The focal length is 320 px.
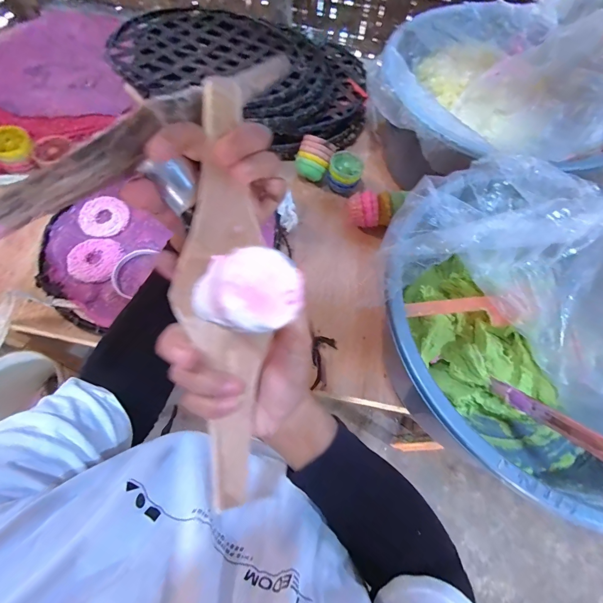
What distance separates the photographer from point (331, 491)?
0.886 ft

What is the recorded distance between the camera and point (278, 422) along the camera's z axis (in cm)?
24.1

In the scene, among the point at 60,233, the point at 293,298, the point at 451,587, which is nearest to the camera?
the point at 293,298

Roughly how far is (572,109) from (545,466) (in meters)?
0.600

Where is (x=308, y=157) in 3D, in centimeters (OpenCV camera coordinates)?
(1.2, -25.9, 58.4)

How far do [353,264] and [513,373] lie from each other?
11.19 inches

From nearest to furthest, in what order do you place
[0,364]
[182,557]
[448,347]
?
[182,557]
[448,347]
[0,364]

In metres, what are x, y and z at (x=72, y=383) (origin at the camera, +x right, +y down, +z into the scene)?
(-0.218, 0.078, 0.309)

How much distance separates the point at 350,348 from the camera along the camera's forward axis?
1.637 feet

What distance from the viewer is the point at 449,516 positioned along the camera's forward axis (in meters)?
1.188

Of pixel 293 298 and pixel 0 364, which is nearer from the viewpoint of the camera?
pixel 293 298

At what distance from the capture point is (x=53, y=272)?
1.637 feet

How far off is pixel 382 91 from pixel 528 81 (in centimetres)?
29.0

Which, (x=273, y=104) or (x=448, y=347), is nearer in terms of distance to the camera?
(x=448, y=347)

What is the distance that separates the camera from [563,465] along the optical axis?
43.5 cm

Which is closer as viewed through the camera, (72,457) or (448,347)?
(72,457)

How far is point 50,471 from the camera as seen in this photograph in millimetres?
237

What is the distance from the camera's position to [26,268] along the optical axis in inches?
20.23

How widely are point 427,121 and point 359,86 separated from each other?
11.99 inches

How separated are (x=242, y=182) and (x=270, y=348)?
4.55 inches

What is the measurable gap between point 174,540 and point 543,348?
1.485ft

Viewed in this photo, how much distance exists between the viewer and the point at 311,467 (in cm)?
26.7

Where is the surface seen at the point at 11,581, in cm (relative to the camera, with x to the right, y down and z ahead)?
(-15.2, 14.7, 17.0)
